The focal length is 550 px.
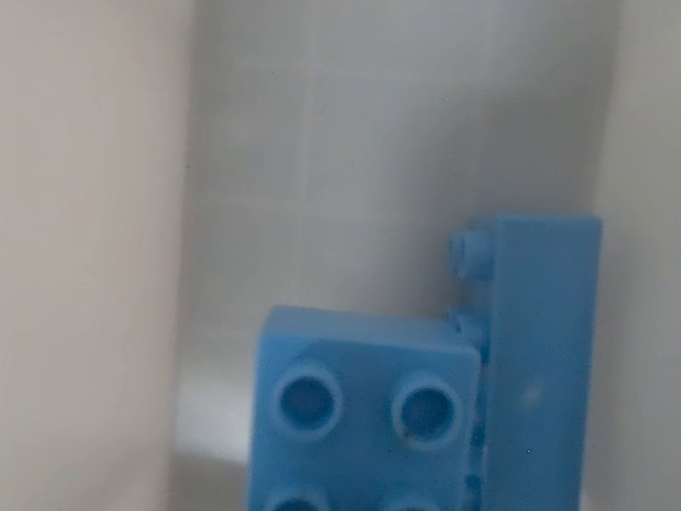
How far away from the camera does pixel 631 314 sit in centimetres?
10.0

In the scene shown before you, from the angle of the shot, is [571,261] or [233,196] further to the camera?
[233,196]

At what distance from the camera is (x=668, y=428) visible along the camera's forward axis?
8.4cm

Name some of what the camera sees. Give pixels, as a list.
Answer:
- blue lego (357,485)

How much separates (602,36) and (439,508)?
104 mm

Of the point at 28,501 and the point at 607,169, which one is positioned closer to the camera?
the point at 28,501

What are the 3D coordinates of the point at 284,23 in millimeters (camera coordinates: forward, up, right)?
(129, 49, -13)

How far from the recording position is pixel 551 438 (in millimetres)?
98

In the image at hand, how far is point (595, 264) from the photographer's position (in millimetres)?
98

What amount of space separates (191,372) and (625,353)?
0.318 feet

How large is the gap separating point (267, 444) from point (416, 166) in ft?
0.247

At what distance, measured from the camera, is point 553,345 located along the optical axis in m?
0.098

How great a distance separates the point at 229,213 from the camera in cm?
13.2

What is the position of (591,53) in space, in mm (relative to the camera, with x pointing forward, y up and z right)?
(125, 42, 57)

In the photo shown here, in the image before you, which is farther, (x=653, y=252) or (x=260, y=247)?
(x=260, y=247)

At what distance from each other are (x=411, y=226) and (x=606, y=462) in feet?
0.205

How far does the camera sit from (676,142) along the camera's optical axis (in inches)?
3.67

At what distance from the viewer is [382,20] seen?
12.7 cm
